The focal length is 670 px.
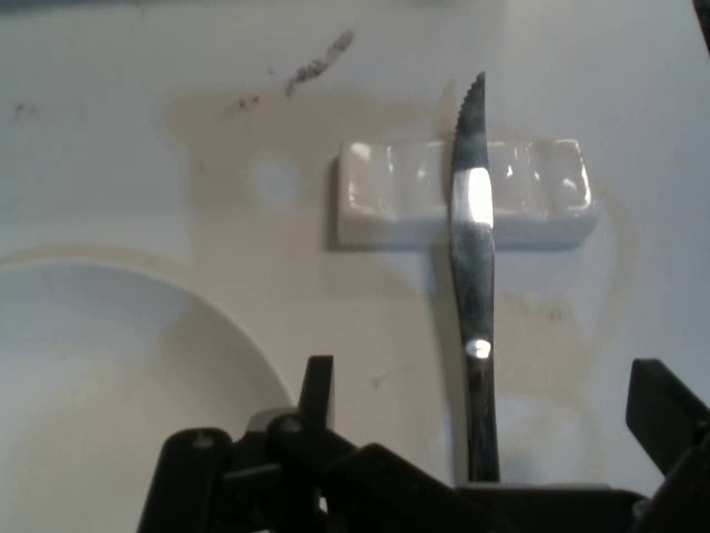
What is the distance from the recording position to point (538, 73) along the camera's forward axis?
1.033 ft

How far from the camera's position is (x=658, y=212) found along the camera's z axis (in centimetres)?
28.9

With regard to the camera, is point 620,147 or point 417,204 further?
point 620,147

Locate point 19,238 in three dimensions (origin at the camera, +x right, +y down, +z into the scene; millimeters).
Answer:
(-134, -11, 270)

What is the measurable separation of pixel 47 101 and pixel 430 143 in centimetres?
16.9

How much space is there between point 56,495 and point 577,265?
213 millimetres

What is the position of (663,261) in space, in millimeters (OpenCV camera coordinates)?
(128, -2, 281)

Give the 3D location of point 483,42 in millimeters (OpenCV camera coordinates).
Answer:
(61, -106, 321)

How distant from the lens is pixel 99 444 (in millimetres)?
236

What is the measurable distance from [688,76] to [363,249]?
0.179 meters

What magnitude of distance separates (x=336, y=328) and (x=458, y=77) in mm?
134

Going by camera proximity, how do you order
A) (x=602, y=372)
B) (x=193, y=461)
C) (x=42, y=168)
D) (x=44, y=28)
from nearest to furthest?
(x=193, y=461) < (x=602, y=372) < (x=42, y=168) < (x=44, y=28)

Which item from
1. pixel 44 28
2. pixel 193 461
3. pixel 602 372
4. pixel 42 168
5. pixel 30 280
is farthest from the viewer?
pixel 44 28

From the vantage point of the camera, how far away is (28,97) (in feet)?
0.976

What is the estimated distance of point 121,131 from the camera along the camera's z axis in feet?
0.959

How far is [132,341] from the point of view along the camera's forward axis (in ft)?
0.797

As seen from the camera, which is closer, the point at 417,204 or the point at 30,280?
the point at 30,280

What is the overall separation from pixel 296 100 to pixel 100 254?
10.8cm

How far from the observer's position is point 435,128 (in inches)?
11.84

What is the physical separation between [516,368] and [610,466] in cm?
4.8

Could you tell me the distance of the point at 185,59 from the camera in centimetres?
30.9

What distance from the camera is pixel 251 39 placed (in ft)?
1.034

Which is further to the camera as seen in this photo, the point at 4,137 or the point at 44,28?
the point at 44,28
